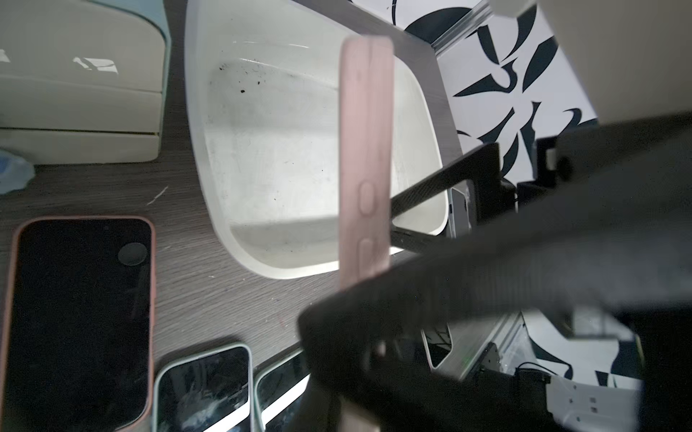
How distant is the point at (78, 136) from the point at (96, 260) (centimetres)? 8.9 centimetres
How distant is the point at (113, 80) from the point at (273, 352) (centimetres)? 24.9 centimetres
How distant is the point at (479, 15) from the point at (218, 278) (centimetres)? 80.0 centimetres
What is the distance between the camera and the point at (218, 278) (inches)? 9.4 inches
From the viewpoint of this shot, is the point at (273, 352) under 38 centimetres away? Yes
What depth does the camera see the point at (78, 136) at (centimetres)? 16.0 centimetres
